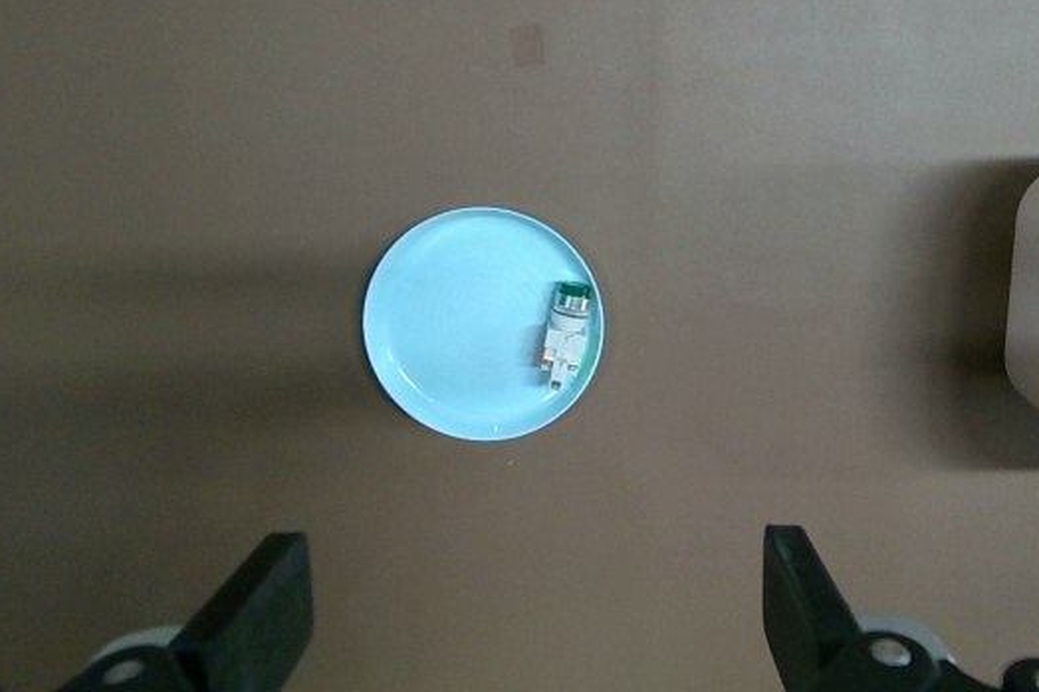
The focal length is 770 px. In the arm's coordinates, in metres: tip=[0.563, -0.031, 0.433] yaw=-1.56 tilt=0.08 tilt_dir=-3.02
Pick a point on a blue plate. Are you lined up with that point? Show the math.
Blue plate: pixel (457, 306)
Going straight down, the gripper lands at: (572, 246)
Error right in the picture ≈ -0.091 m
Error up in the picture ≈ -0.046 m
Picture right, in the arm's axes = (cos(yaw), sin(yaw)) = (cos(-1.56), sin(-1.56)) = (0.011, -1.000)
Picture up, in the arm's axes = (-sin(yaw), cos(yaw)) = (1.000, 0.011)
Move = error right * picture right + error up * picture up = -0.091 * (0.011, -1.000) + (-0.046) * (1.000, 0.011) = (-0.047, 0.090) m
New position = tip + move = (0.563, -0.031) + (-0.047, 0.090) = (0.516, 0.059) m
Length of the move = sqrt((-0.047)^2 + 0.090^2) = 0.102 m
Lined up (within 0.02 m)? 0.102 >= 0.02, so no
